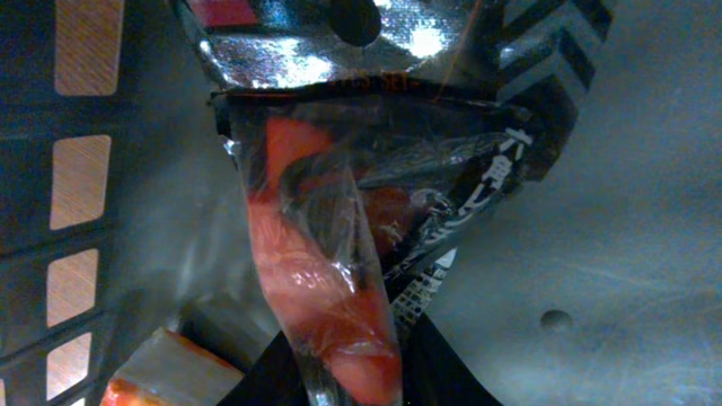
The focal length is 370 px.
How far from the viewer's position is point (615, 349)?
8.2cm

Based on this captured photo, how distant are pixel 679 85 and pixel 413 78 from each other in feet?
0.152

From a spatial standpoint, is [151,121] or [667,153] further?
[151,121]

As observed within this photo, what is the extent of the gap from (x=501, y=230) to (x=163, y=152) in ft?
0.297

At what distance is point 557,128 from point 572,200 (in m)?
0.016

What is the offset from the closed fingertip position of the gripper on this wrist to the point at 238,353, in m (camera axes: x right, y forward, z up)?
(-0.041, 0.030, -0.018)

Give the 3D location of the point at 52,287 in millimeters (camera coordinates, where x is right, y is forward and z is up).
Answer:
(-84, 98, -22)

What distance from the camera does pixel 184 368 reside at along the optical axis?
0.386ft

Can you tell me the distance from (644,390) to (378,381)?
2.56 inches

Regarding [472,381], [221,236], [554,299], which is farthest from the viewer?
[221,236]

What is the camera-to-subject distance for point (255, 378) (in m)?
0.063

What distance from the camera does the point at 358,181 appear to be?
0.229ft

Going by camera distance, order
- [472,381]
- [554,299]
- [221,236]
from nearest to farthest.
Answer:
1. [472,381]
2. [554,299]
3. [221,236]

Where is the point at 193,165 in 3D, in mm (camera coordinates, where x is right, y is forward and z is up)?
(-48, 104, 11)

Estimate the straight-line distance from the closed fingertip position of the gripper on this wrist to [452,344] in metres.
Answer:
0.025

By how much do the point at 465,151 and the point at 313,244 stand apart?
33 millimetres

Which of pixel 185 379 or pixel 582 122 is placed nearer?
pixel 582 122

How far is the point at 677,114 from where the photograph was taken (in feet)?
0.213

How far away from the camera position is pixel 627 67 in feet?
0.213

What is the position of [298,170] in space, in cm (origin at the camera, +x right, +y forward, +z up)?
(-1.2, 7.2, 0.6)

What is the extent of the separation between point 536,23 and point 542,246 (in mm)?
45

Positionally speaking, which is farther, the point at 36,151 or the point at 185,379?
the point at 185,379

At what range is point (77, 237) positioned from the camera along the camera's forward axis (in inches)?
3.80

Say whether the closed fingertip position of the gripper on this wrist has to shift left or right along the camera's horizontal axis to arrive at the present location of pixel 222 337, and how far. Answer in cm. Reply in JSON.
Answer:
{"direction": "left", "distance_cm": 4.7}

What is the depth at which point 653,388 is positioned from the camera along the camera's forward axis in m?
0.083

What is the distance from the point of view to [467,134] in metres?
0.068

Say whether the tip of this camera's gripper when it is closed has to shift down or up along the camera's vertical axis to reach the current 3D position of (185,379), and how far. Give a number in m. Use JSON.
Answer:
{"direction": "down", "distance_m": 0.022}
